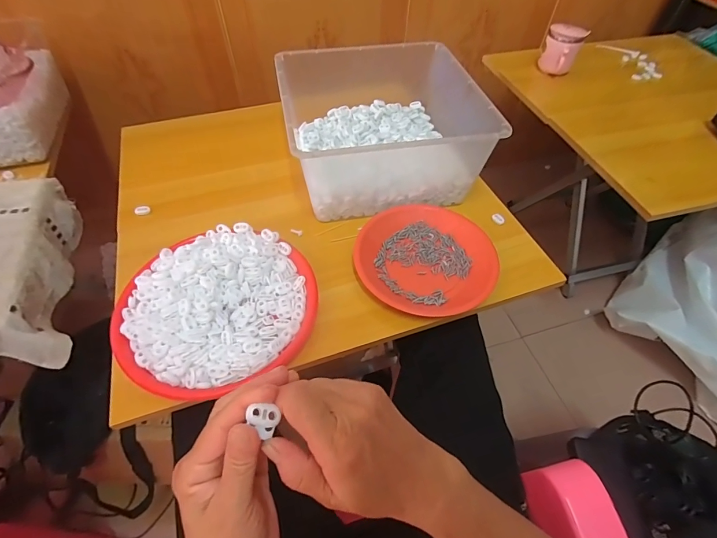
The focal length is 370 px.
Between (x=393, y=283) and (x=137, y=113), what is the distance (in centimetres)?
76.6

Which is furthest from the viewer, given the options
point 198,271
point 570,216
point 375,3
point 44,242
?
point 570,216

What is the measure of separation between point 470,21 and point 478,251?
0.718 metres

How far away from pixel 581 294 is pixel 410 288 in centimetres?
78.2

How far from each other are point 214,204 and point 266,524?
1.599 feet

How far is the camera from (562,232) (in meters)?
1.025

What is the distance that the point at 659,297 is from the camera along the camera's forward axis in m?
0.906

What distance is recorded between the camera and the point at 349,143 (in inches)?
25.33

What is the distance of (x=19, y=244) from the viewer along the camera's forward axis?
0.533 meters

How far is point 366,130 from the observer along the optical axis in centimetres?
65.9

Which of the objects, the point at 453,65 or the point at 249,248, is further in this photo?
the point at 453,65

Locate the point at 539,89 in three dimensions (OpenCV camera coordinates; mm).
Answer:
(486, -483, 1005)

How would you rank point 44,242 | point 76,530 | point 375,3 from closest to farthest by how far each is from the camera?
point 44,242
point 76,530
point 375,3

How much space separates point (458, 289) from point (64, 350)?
53.4cm

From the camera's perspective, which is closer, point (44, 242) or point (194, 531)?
point (194, 531)

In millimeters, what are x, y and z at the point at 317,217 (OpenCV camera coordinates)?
(-64, -80, 581)

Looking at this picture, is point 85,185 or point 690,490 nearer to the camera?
point 690,490

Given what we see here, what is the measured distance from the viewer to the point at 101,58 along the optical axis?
0.771 meters

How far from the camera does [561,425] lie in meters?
0.882

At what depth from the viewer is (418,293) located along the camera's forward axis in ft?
1.669

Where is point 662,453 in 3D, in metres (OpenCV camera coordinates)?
(0.433, 0.262, 0.532)

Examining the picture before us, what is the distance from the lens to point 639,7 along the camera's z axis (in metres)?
1.029

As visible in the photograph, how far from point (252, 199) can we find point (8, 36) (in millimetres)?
540
